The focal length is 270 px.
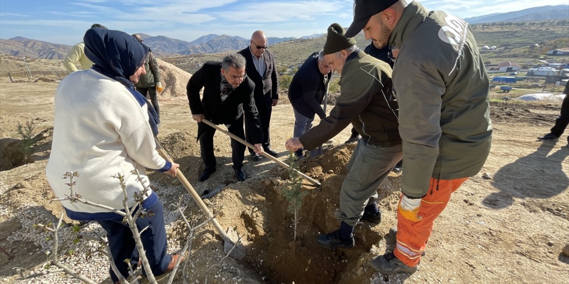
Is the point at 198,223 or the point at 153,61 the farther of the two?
the point at 153,61

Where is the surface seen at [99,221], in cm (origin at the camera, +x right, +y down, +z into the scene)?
(-137, 59, 196)

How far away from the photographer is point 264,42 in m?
4.58

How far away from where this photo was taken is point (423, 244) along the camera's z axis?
2.26 meters

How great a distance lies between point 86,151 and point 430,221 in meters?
2.45

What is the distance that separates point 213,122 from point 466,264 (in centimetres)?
364

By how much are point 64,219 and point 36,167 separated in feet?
8.16

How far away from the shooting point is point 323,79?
13.4 feet

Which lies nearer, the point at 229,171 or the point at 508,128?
the point at 229,171

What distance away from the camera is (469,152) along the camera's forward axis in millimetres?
1789

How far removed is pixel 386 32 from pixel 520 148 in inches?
219

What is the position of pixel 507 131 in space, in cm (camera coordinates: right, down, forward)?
(552, -27, 657)

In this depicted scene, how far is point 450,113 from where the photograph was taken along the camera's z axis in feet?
5.67

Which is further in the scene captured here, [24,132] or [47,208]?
[24,132]

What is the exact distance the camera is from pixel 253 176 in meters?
4.50

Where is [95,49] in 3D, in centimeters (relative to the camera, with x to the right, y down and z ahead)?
(-116, -57, 163)

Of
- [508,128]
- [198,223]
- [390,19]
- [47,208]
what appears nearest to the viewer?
[390,19]

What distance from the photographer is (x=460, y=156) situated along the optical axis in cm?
180

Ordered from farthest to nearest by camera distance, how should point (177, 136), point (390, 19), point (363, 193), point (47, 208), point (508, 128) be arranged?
point (508, 128) > point (177, 136) > point (47, 208) > point (363, 193) > point (390, 19)

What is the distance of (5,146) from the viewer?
639cm

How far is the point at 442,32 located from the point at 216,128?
10.2ft

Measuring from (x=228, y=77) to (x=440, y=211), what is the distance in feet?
9.01

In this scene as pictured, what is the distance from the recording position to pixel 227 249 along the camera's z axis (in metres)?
2.72
